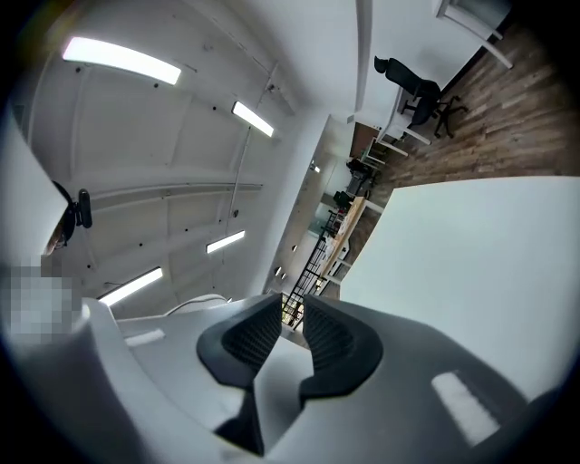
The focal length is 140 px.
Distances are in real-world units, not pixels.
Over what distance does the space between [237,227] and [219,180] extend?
1.717 meters

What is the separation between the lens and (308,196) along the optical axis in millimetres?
4838

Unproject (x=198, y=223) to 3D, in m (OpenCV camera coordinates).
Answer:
(-1.978, -0.114, 2.566)

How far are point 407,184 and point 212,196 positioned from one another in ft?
11.628

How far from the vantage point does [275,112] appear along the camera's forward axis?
8.534ft

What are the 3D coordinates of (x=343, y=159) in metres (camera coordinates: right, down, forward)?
(1.764, -2.403, 4.262)

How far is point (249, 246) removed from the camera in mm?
4621

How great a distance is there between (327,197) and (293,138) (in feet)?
7.660

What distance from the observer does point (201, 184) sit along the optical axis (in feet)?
6.623

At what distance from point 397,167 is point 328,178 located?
246.4 centimetres

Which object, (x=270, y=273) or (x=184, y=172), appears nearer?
(x=184, y=172)

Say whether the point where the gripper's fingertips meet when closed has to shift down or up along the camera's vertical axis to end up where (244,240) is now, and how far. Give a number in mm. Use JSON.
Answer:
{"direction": "down", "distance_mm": 354}

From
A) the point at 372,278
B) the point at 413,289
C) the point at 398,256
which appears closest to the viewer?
the point at 413,289

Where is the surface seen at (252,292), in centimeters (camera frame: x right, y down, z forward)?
(-169.3, 267.6, 534.4)

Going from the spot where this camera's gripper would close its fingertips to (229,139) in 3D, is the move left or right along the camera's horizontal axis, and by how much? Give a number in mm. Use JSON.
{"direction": "left", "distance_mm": 1167}

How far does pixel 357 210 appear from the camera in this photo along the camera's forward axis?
125.8 centimetres

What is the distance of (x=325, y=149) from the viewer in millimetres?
4301

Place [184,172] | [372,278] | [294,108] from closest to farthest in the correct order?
[372,278] < [184,172] < [294,108]

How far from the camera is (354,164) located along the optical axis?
3648 mm

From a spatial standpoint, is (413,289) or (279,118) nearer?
(413,289)

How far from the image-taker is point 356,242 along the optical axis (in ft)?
10.387

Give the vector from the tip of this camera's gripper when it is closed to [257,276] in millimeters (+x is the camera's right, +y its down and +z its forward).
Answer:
(-1309, 1768, 4833)

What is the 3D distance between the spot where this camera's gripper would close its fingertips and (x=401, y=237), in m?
0.361

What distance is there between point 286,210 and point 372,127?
315.5 cm

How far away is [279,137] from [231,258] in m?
4.086

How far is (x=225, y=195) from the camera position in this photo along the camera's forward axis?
2.903m

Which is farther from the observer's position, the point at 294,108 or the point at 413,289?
the point at 294,108
